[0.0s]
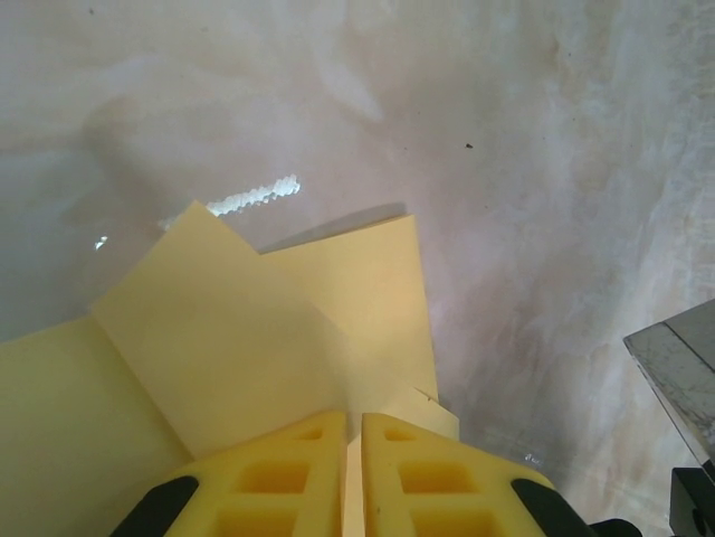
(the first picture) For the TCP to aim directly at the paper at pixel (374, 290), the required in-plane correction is 0.005 m right and 0.024 m up.
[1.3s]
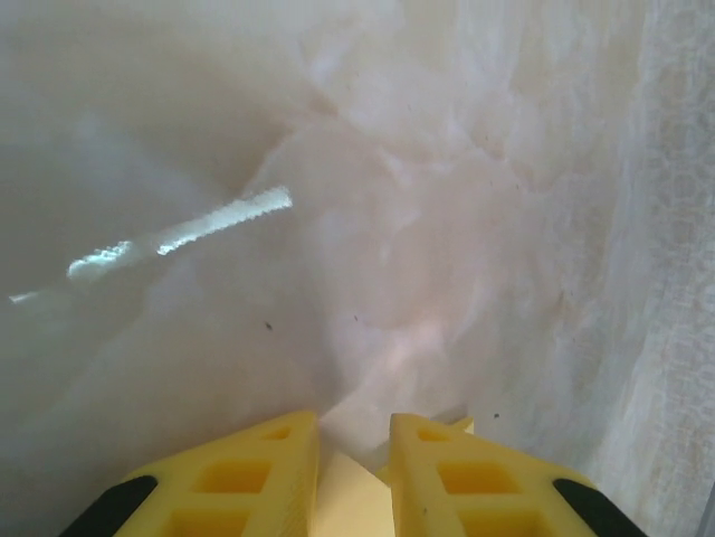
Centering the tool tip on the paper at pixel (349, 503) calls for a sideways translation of 0.001 m left.
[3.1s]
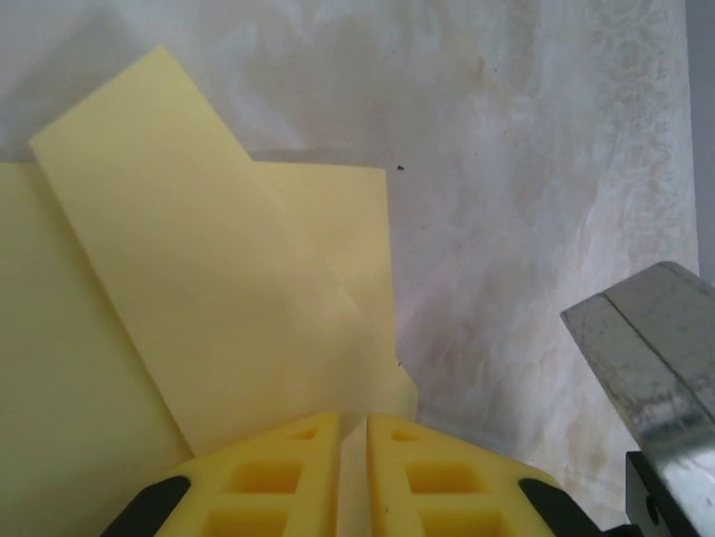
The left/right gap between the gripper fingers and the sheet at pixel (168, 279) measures 0.031 m left.
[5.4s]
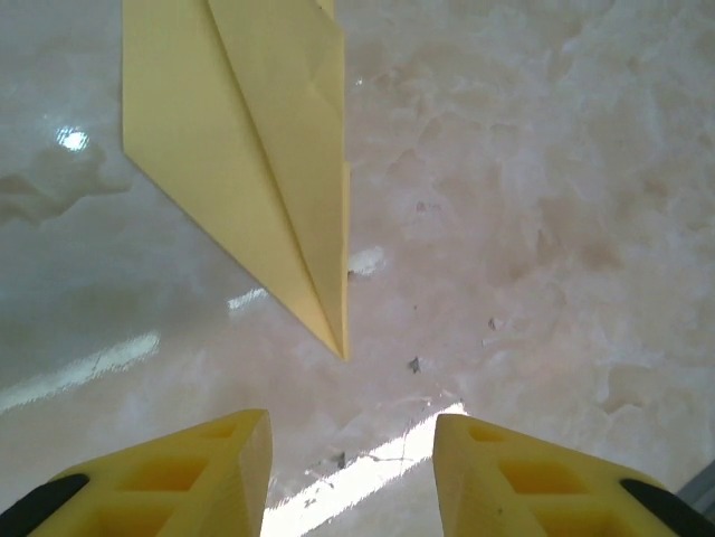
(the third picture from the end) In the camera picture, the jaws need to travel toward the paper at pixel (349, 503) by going down.
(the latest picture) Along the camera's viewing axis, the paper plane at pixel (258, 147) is 0.199 m out.
